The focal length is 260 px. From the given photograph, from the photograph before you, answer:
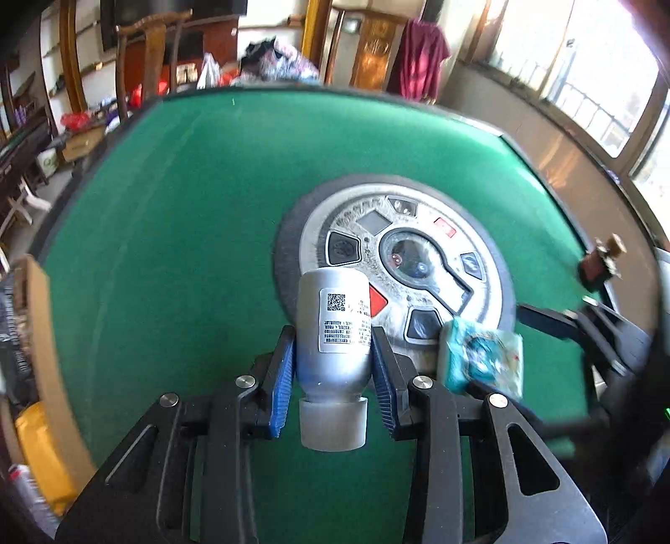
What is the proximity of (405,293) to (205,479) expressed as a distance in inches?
7.44

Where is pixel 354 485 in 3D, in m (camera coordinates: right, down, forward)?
(0.014, 0.133, 0.122)

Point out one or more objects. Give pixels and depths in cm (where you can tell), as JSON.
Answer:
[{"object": "cardboard box", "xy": [37, 335]}, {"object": "silver bottle", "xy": [333, 335], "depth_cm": 10.5}, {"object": "green table", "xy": [168, 252], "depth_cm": 19.1}]

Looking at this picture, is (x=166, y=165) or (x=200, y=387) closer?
(x=200, y=387)

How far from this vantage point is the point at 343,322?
0.351 feet

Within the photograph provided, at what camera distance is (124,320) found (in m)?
0.152

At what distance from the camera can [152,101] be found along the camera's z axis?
0.364 meters

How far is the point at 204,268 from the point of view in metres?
0.189

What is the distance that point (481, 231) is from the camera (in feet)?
0.868

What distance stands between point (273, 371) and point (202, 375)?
3.75 inches

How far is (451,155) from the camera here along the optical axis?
14.22 inches

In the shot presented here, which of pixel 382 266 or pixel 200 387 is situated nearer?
pixel 200 387

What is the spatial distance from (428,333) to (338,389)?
113 mm

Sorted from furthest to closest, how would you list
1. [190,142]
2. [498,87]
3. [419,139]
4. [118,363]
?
[498,87]
[419,139]
[190,142]
[118,363]

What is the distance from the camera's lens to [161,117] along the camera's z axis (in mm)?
328

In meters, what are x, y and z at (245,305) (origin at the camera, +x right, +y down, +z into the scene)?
(-0.063, 0.023, 0.179)

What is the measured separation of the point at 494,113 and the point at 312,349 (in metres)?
1.765

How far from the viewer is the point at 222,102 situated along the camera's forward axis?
0.367 metres
